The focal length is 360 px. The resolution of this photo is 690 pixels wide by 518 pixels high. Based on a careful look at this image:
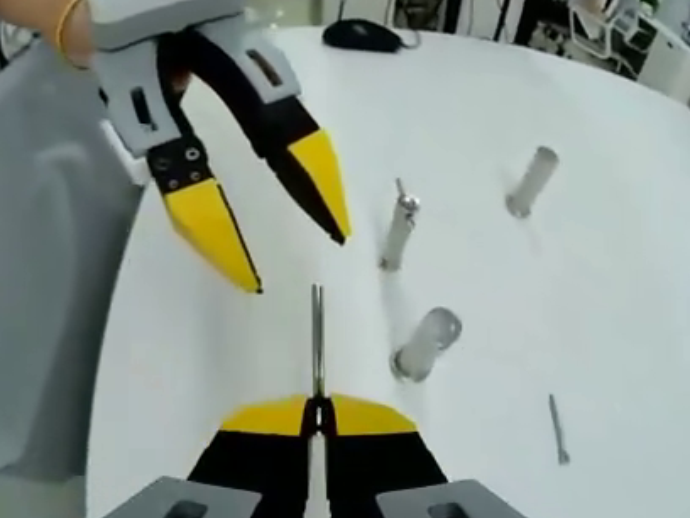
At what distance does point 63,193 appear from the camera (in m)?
0.21

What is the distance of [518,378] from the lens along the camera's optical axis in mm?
210

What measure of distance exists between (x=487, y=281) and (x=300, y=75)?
311 millimetres

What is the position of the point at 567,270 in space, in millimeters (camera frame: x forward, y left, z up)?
(258, -186, -12)

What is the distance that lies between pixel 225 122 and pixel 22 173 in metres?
0.20

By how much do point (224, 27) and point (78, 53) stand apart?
0.334 feet

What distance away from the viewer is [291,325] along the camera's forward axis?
221 millimetres

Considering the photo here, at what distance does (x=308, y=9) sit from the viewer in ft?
7.82

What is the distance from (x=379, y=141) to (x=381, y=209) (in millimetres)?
84

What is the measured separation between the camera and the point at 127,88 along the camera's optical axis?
0.12 meters

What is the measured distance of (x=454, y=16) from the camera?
0.71 meters

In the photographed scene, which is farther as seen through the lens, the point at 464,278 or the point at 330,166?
the point at 464,278

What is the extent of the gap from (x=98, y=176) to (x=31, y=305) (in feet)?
0.41

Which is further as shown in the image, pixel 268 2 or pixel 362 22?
pixel 268 2

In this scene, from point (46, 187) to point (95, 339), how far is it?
0.13 m

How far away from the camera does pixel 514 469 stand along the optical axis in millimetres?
177

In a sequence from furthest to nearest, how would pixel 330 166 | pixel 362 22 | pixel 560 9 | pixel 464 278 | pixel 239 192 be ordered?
1. pixel 560 9
2. pixel 362 22
3. pixel 239 192
4. pixel 464 278
5. pixel 330 166

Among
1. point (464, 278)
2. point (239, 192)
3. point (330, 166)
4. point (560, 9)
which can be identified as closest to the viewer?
point (330, 166)

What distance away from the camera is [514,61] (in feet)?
1.53

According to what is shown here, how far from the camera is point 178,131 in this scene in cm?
12.4

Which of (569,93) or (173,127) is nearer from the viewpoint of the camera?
(173,127)

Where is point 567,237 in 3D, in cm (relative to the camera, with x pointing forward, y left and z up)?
(27.7, -20.0, 1.6)

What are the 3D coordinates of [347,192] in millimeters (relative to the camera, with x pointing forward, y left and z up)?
(284, -2, 53)
